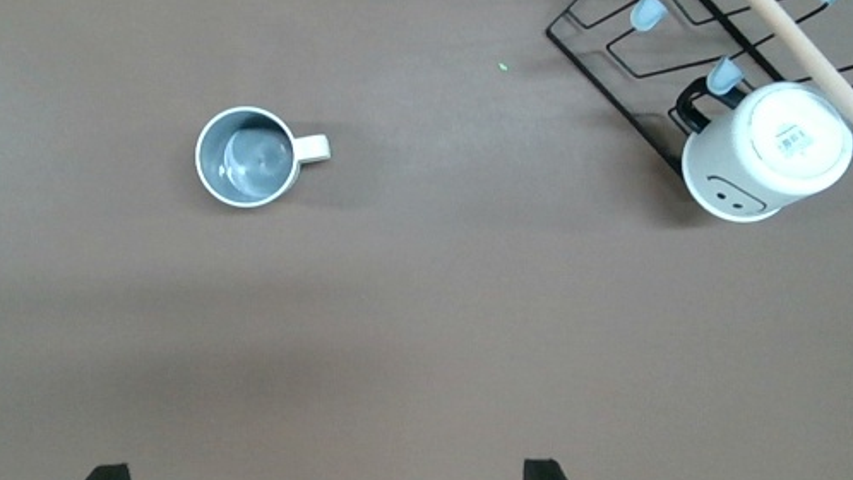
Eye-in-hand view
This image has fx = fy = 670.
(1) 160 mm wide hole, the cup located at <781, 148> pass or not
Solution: Yep.
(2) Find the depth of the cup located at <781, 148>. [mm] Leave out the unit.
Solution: 474
